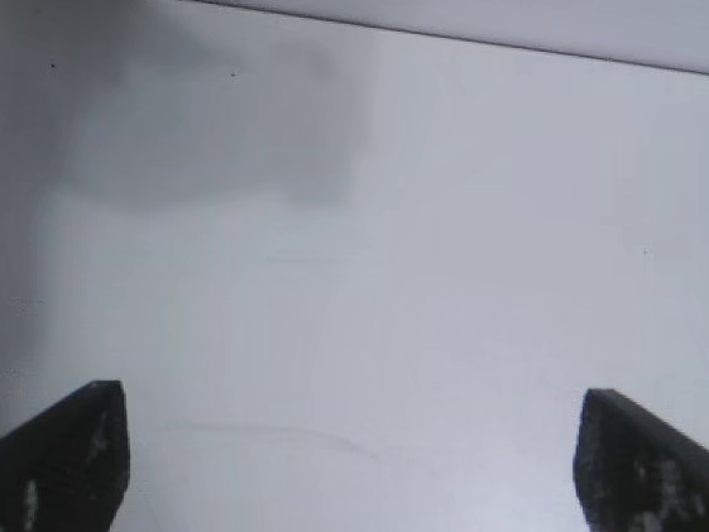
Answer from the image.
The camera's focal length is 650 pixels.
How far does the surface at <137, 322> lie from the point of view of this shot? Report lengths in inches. It's about 10.4 inches away.
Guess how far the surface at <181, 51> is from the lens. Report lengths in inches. Its depth is about 10.8 inches.
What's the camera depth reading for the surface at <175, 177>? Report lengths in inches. Roughly 10.6 inches from the viewpoint.
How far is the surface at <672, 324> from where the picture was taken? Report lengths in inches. It's 10.9 inches away.
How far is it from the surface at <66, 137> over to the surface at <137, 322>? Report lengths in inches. Estimated: 3.3 inches.
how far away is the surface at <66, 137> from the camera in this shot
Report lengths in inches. Depth: 10.7 inches.
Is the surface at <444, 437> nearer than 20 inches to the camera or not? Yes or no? Yes.
